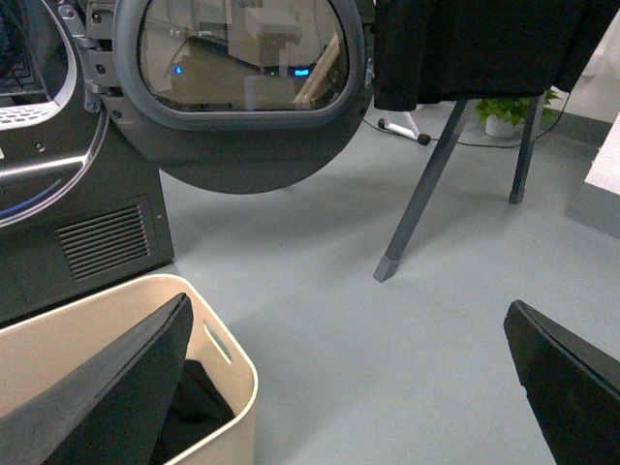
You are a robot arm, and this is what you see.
### Find the distance between the surface at column 387, row 297 and the camera. Give it in centimetres.
88.8 centimeters

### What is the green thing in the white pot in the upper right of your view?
It is a small leafy potted plant.

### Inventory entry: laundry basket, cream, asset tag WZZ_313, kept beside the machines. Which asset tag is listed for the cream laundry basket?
The listed asset tag is WZZ_313.

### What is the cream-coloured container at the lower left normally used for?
It is normally used for holding and carrying laundry.

### Pick the farther one: the dark grey dryer seen at column 69, row 224 or the surface at column 119, row 450.
The dark grey dryer seen at column 69, row 224

### Give the depth of the surface at column 141, row 397 relative to the camera. Give it in centimetres.
7.7 centimeters

### How long would a straight line from the surface at column 412, row 273 to the dark grey dryer seen at column 69, row 224 be? Give it in centimetres.
77.7 centimeters

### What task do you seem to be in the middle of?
I seem to be doing laundry, moving dark clothes between a basket and a front-loading machine.

